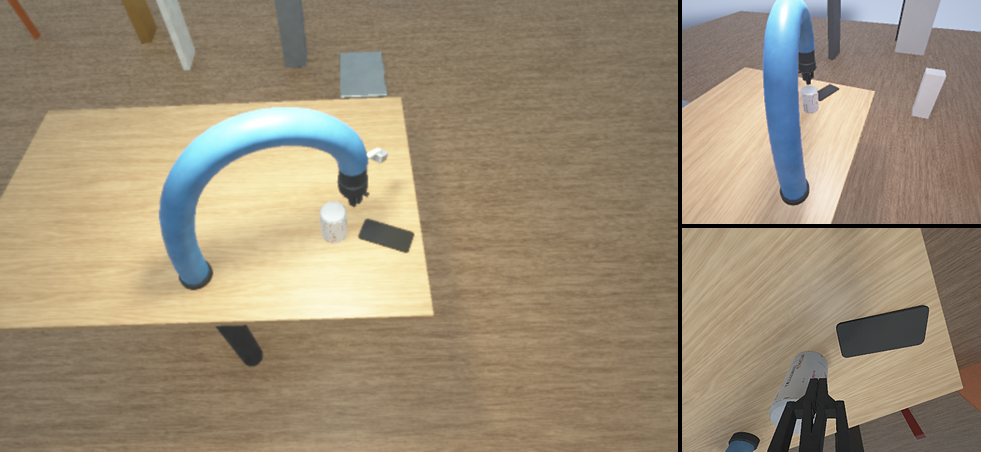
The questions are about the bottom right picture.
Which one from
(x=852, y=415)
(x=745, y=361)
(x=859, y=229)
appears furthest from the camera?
(x=852, y=415)

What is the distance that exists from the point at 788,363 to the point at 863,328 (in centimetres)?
16.9

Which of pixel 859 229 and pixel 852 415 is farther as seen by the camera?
pixel 852 415

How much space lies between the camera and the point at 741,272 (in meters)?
0.164

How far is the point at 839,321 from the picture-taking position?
19.9 centimetres

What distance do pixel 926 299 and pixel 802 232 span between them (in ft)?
0.679

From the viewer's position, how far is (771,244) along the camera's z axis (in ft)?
0.489

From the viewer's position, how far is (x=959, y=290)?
880 millimetres

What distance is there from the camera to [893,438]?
6.237ft

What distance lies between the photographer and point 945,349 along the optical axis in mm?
227

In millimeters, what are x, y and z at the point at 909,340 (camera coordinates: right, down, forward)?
(141, 1, 208)

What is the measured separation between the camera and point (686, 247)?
149 millimetres

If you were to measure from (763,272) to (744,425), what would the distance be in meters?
0.441

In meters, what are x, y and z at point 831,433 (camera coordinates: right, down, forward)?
(-0.003, 0.299, 0.371)

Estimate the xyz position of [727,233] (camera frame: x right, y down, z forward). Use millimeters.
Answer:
(-136, -139, 144)

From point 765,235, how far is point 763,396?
327 mm

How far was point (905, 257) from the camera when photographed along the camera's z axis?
0.158m

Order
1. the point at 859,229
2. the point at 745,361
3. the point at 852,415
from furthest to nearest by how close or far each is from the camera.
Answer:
the point at 852,415 → the point at 745,361 → the point at 859,229

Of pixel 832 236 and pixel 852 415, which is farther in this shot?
pixel 852 415

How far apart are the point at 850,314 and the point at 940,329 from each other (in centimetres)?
16.6

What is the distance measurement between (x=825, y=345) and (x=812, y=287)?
105mm

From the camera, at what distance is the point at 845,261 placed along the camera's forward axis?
159 millimetres
